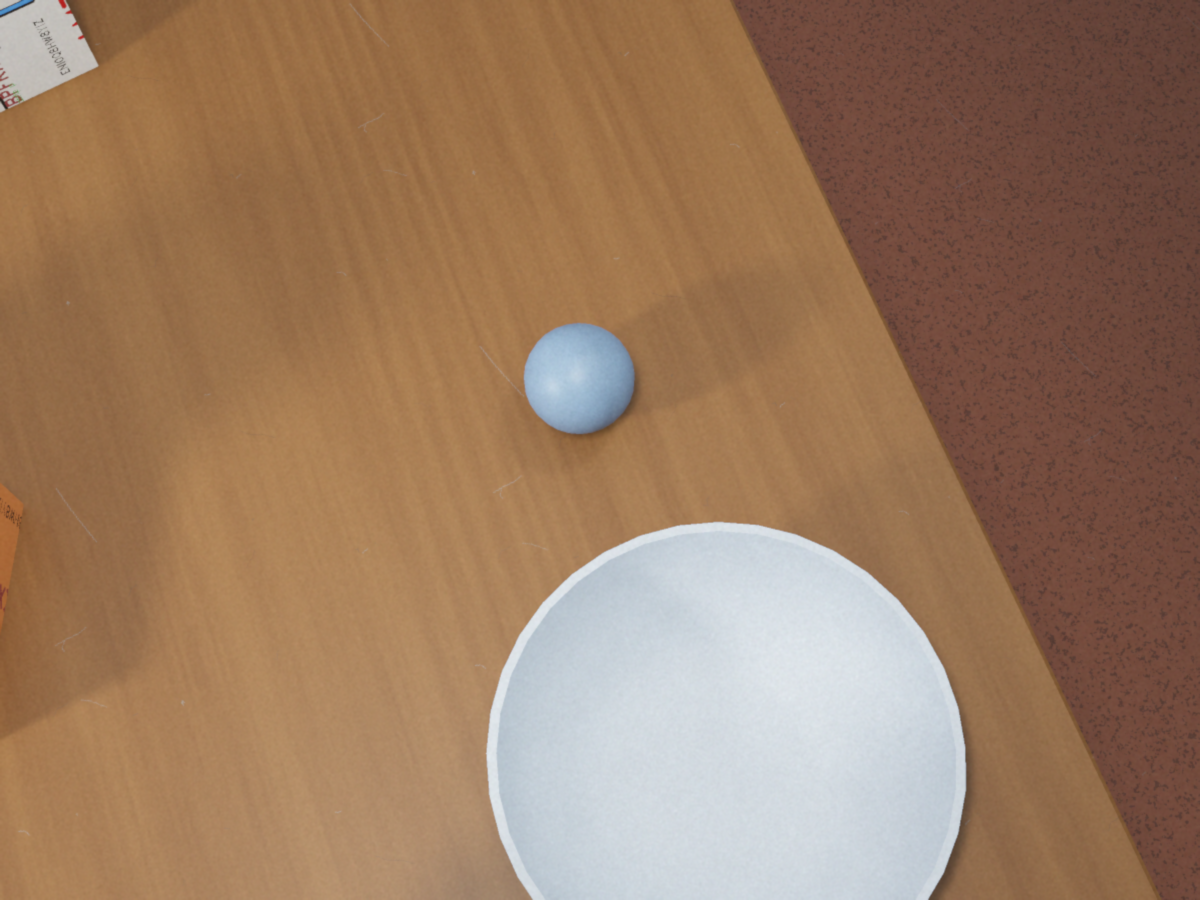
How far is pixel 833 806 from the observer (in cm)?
53.3

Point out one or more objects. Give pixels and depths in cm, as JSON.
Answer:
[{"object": "bowl", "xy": [725, 729], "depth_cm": 54.2}]

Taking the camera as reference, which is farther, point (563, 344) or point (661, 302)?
point (661, 302)

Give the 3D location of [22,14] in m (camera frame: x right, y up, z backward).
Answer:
(-0.215, 0.162, -0.587)

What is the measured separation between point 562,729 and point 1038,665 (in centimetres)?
16.9

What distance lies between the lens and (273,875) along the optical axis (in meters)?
0.528

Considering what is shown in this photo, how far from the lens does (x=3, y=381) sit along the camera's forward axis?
0.588 meters

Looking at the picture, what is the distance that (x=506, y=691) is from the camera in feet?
1.665

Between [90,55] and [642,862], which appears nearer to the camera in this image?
[642,862]

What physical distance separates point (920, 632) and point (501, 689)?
0.138 metres

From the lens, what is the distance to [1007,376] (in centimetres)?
151.2

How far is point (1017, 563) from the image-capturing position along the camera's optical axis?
1449 millimetres

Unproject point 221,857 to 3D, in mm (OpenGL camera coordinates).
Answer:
(-127, -137, -530)

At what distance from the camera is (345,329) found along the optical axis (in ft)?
1.956

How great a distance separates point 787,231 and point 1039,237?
102.5 centimetres

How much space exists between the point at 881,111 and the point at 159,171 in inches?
44.01

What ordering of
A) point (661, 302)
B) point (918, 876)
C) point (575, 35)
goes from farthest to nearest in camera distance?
point (575, 35) → point (661, 302) → point (918, 876)

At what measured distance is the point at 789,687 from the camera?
0.547 metres
